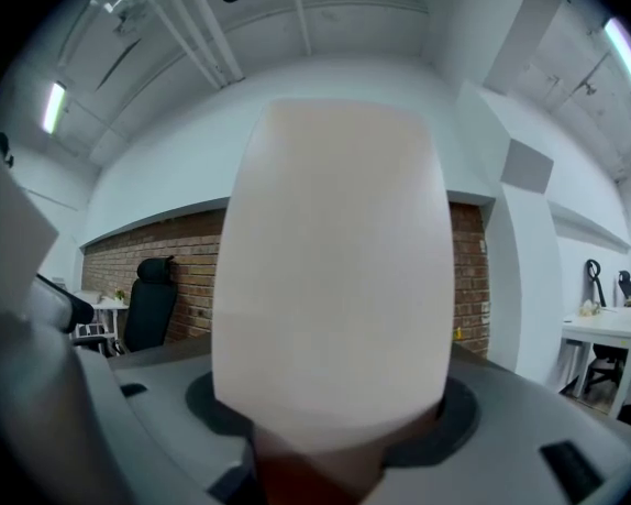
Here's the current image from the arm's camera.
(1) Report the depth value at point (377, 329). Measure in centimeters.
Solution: Around 4.9 centimeters
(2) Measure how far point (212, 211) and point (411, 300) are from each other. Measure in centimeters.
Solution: Around 114.0 centimeters
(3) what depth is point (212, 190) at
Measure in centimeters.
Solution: Around 80.2 centimeters
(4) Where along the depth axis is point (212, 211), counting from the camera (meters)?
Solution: Around 0.937 meters
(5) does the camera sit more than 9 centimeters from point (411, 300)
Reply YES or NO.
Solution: NO
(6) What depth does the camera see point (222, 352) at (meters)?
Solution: Around 0.053 meters
